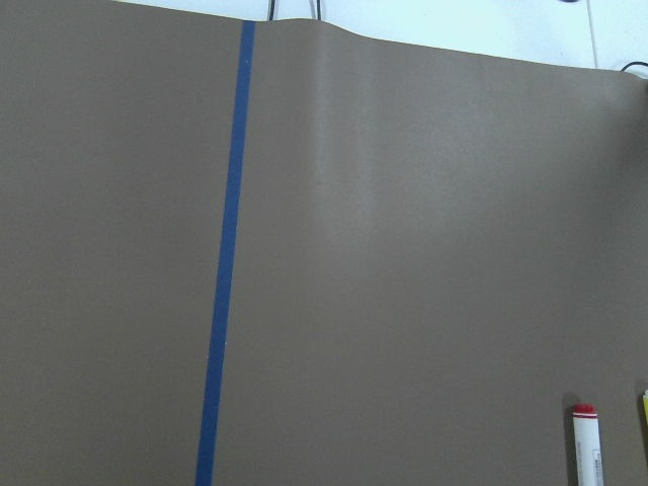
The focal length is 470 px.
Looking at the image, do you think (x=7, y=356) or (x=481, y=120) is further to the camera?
(x=481, y=120)

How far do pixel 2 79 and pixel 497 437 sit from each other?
16.90 inches

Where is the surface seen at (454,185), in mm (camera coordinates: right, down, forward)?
(102, -47, 370)

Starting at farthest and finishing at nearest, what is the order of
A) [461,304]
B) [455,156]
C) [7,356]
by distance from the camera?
[455,156] → [461,304] → [7,356]

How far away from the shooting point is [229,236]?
32.9 cm

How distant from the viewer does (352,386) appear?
32.0 cm

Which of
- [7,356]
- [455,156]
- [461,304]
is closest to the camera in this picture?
[7,356]

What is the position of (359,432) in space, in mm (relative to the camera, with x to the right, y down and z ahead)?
(24, 125, 314)

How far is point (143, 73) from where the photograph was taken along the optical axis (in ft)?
1.138

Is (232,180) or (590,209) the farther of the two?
(590,209)

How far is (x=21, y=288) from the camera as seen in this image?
0.983 ft

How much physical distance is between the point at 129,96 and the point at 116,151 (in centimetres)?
4.3

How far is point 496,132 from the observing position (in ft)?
1.271

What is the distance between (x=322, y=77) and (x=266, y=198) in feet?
0.366

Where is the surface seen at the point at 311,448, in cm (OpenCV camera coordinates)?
(-0.8, 13.3, 30.7)

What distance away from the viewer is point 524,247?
367 mm

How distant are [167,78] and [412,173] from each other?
0.198 metres

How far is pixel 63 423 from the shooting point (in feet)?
0.939

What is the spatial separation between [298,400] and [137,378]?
0.104 metres

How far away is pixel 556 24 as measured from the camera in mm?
563

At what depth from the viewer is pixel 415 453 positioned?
0.317 meters

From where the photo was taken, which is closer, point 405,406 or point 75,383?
point 75,383

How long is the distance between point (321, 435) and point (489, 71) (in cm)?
32.2
